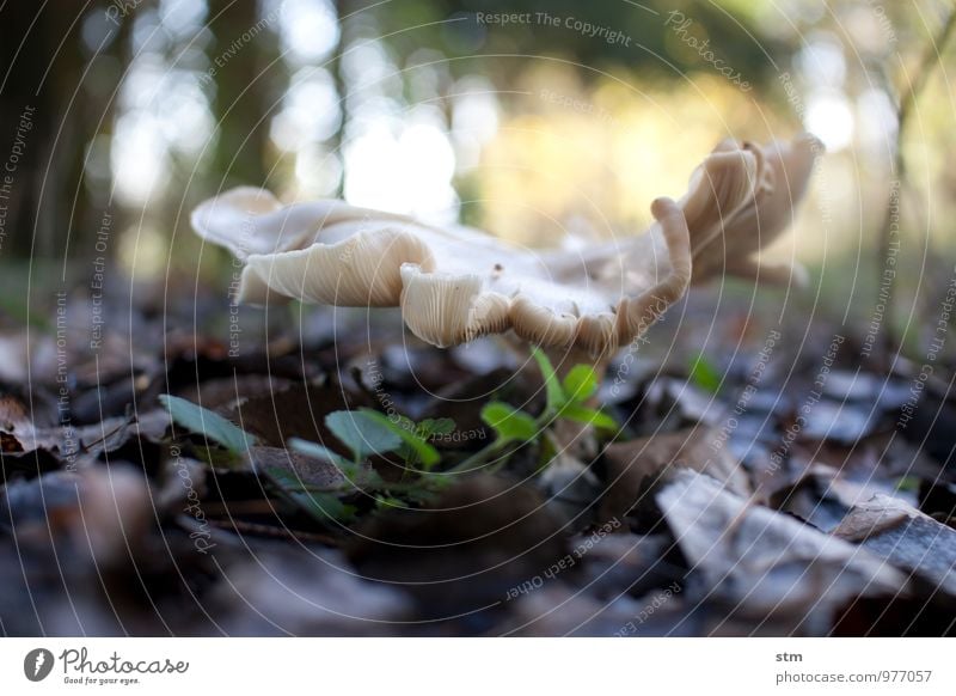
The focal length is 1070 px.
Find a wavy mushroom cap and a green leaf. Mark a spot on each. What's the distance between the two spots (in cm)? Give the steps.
Wavy mushroom cap: at (502, 272), depth ~ 24.0 cm
Green leaf: at (207, 423), depth ~ 19.3 cm
Difference across the image ~ 6.2 cm
Depth difference = 24.0 - 19.3 = 4.7 cm
Straight-line distance = sqrt(difference across the image**2 + depth difference**2) = sqrt(6.2**2 + 4.7**2) = 7.8 cm
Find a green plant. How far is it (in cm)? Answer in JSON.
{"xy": [400, 445], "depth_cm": 20.5}
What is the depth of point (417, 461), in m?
0.209
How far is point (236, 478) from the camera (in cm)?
19.5
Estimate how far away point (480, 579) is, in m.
0.179
